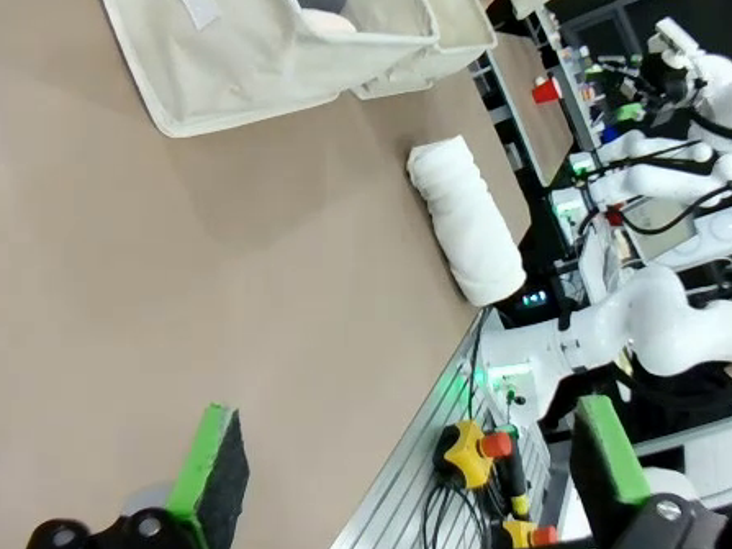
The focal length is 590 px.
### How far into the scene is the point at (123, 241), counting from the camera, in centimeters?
about 33.9 cm

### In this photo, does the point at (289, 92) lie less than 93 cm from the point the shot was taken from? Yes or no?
yes

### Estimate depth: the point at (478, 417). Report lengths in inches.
about 39.0 in

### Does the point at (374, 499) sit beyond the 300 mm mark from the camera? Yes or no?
yes

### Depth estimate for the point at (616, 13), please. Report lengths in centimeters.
about 372.0 cm

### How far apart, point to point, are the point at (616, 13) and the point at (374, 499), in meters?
about 4.110 m

